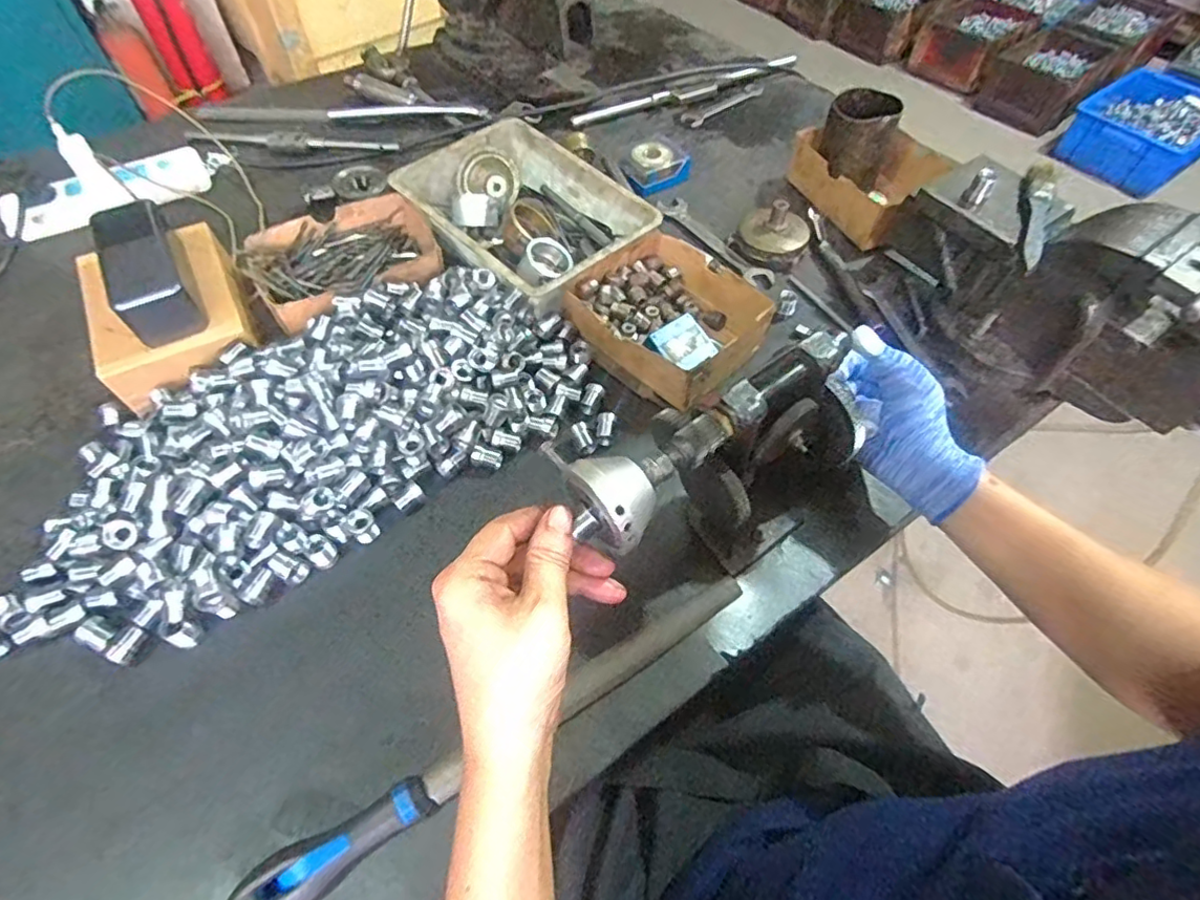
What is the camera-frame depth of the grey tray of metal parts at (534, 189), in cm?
63.9
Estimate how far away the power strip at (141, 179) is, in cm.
69.1
